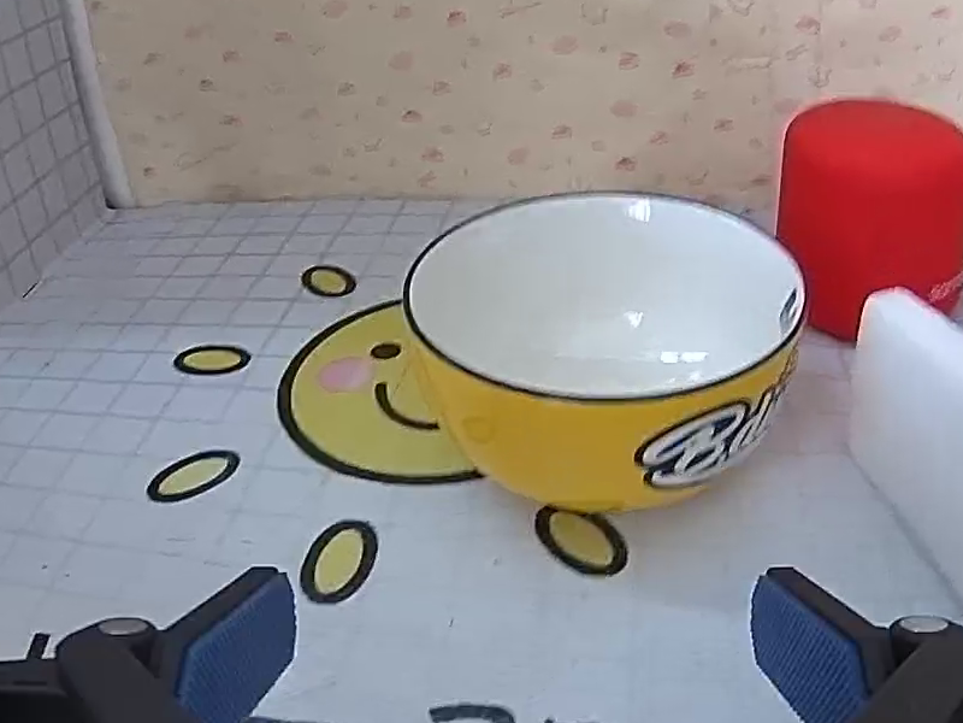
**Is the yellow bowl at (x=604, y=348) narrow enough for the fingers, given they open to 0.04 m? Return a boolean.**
False

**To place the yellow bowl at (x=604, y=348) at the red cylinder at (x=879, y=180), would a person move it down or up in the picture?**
up

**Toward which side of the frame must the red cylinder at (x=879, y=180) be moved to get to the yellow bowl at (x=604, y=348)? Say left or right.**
left

